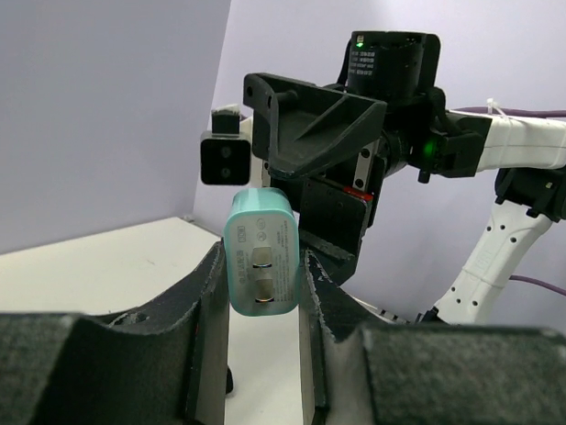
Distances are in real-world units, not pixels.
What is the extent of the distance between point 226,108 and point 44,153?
54.6 cm

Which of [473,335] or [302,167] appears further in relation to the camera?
[302,167]

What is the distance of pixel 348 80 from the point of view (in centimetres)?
28.4

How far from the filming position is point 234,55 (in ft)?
3.150

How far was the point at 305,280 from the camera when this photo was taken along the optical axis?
10.8 cm

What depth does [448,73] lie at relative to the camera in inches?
29.23

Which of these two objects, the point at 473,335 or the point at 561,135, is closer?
the point at 473,335

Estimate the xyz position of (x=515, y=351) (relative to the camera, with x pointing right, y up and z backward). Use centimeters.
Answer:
(2.1, -1.2, -3.2)

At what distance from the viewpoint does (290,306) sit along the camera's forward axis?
136mm

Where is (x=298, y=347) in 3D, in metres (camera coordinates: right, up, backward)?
(0.027, -0.236, -0.626)

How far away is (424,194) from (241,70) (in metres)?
0.567

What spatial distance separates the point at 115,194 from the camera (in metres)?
0.844

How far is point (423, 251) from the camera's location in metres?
0.819

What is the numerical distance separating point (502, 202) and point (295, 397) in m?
0.404

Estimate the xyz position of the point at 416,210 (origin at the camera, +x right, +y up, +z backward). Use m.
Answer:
(0.301, 0.004, -0.811)

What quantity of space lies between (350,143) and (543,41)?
2.378ft

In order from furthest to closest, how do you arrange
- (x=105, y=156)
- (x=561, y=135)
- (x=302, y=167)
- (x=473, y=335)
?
(x=105, y=156) > (x=561, y=135) > (x=302, y=167) > (x=473, y=335)

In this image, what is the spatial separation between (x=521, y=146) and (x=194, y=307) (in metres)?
0.418

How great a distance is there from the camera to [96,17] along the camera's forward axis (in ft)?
2.159

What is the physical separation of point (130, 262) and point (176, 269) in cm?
9.5

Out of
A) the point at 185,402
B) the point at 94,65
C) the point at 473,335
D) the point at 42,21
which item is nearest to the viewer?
the point at 473,335

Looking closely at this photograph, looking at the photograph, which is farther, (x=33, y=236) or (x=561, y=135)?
(x=33, y=236)

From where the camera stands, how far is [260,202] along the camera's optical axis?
13.7cm
